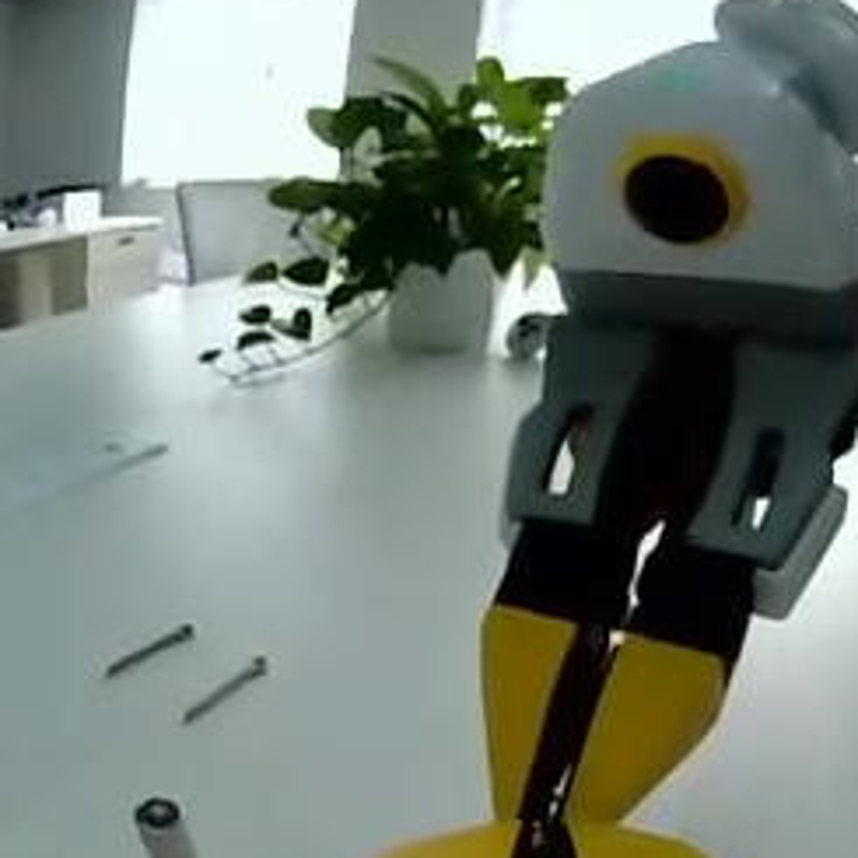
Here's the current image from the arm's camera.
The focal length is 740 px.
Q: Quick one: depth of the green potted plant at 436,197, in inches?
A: around 30.1 in
